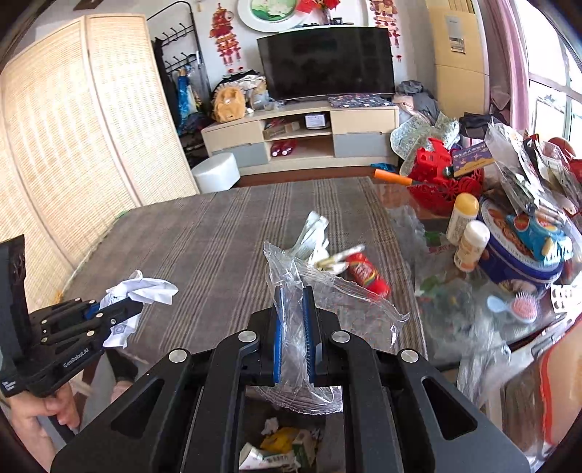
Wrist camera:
pixel <262, 339> depth value (centimetres) = 8.0
pixel <246, 341> vs pixel <405, 88> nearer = pixel <246, 341>
pixel <282, 208> z-depth (centimetres) = 55.7
